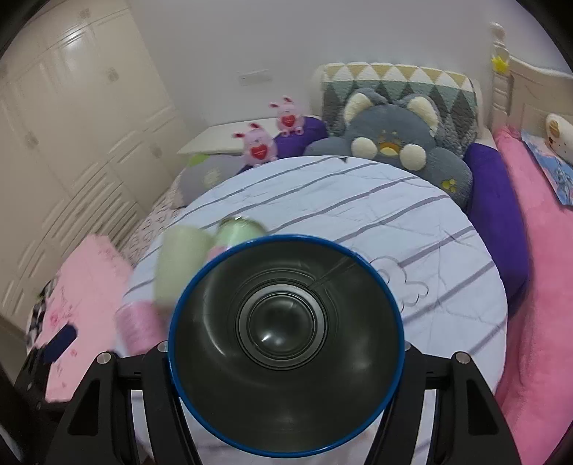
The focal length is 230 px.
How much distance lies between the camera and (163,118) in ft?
5.17

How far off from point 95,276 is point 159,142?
134.8 cm

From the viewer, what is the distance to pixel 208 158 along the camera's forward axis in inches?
47.33

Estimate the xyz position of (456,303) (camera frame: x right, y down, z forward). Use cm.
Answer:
(17.8, 7.2, 17.9)

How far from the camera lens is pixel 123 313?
212mm

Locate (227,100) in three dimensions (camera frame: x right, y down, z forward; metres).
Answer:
(-0.412, -0.943, 1.377)

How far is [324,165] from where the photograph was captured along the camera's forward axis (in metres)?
0.39

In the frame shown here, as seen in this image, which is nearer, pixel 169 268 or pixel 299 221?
pixel 169 268

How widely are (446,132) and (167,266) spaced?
91.9 centimetres

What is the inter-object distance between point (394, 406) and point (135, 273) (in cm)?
43.5

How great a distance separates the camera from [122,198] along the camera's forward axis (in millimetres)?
1452

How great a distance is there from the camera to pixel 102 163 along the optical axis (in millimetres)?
1242

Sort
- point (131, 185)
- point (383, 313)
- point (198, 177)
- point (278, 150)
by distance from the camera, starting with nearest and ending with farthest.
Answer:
1. point (383, 313)
2. point (278, 150)
3. point (198, 177)
4. point (131, 185)

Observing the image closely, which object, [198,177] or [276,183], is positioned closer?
[276,183]

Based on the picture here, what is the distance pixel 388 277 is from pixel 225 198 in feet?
1.01

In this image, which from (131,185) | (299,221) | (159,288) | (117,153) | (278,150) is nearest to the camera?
(159,288)

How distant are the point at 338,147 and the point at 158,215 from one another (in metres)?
1.15

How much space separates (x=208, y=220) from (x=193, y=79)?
5.208 ft

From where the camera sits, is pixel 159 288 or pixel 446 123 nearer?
pixel 159 288

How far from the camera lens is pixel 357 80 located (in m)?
0.74

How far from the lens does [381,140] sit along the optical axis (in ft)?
2.26

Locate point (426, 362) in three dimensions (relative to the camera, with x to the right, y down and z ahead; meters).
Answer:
(0.055, 0.049, 0.064)

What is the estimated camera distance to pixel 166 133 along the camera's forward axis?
64.63 inches
